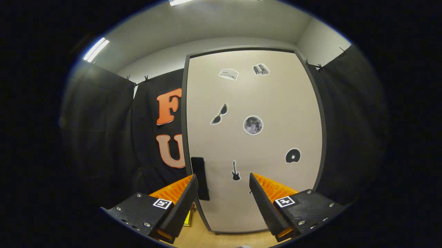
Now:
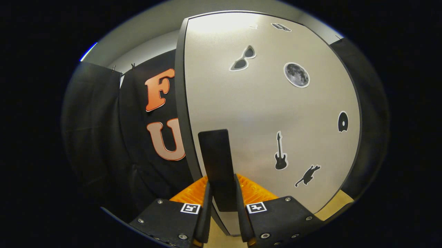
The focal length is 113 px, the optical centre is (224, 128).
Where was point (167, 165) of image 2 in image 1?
[170, 171]
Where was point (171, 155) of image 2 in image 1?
[174, 163]
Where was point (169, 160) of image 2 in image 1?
[172, 167]
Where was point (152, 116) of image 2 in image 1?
[161, 129]
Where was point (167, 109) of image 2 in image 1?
[175, 125]
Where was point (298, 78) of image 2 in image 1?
[252, 128]
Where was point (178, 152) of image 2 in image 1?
[180, 162]
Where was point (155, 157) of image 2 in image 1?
[161, 163]
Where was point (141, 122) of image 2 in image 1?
[151, 132]
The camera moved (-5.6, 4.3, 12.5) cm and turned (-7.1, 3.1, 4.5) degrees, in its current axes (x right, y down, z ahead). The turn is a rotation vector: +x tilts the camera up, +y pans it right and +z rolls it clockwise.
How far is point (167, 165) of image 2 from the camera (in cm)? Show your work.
Match in image 1: (170, 171)
Lens distortion: too large to triangulate
Depth ~ 64.2 cm
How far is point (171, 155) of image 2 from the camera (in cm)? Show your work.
Match in image 1: (174, 163)
Lens distortion: too large to triangulate
Depth ~ 63.3 cm
